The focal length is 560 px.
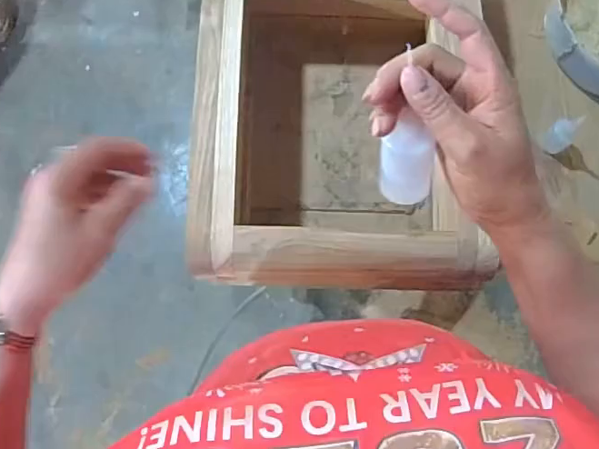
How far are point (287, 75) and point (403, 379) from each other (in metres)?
0.486

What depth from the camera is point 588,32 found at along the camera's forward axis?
0.653 m

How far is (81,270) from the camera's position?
32.9 centimetres

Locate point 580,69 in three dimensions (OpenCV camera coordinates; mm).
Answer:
(364, -201, 640)

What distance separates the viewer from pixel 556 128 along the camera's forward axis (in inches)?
25.11

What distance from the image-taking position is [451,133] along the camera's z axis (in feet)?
0.981

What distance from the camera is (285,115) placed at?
2.232ft

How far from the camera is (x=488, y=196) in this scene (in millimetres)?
307

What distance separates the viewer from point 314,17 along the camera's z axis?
2.250 ft

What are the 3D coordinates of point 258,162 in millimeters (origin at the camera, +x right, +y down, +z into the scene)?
(-49, -75, 667)

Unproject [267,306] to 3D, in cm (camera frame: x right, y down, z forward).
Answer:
(-7.7, 19.9, 135.4)

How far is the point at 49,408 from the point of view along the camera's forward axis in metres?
1.331

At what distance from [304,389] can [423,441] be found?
0.234ft

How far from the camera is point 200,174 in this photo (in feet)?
1.755
